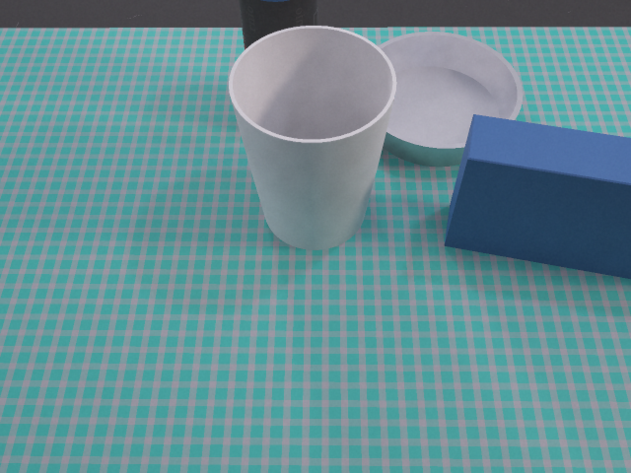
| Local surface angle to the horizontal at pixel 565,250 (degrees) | 90 |
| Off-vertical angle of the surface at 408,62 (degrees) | 20 |
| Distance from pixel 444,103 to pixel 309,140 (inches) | 8.4 |
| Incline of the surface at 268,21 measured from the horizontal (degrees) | 90 |
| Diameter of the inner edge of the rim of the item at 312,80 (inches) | 3.6 |
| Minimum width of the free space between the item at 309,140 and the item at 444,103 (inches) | 1.1 |
